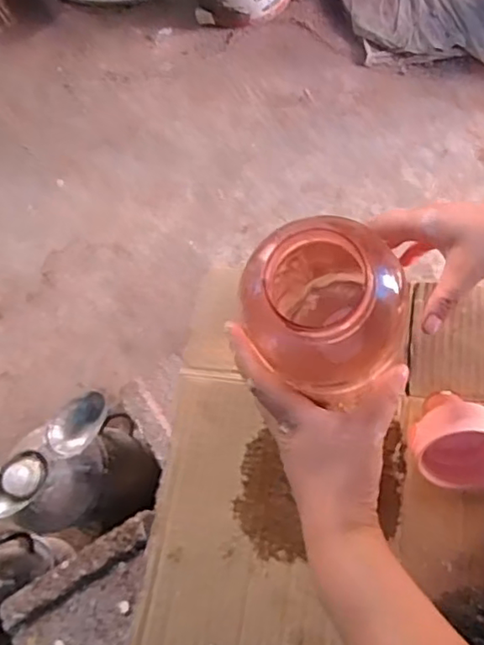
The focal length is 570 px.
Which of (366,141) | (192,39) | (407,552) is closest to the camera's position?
(407,552)

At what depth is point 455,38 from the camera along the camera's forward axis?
130.3cm

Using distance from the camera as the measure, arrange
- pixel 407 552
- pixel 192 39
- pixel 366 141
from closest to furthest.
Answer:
pixel 407 552 → pixel 366 141 → pixel 192 39

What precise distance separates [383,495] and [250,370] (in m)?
0.170

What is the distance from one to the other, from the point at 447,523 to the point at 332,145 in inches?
42.31

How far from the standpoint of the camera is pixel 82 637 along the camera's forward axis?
0.853 m

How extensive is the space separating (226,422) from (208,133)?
3.555 feet

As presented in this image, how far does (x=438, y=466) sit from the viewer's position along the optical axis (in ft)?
1.470

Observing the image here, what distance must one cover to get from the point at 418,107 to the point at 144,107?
71.0 centimetres

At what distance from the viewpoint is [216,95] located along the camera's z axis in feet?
4.806

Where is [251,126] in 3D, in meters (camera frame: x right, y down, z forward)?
(0.026, -0.508, 1.416)

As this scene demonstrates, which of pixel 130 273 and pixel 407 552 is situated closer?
pixel 407 552

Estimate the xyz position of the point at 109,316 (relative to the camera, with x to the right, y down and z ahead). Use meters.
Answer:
(-0.273, -0.037, 1.372)

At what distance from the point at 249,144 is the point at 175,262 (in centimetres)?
34.1

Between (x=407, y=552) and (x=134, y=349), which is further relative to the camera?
(x=134, y=349)

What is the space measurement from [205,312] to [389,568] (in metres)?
0.271

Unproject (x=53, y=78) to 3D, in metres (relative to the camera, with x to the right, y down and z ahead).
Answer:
(-0.491, -0.669, 1.573)

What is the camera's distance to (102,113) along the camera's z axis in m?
1.515

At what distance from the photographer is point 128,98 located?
1.515 meters

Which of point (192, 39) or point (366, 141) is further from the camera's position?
point (192, 39)

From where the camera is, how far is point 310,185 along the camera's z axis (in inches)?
52.27

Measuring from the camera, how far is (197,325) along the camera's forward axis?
0.537 m

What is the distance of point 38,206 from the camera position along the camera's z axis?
57.88 inches
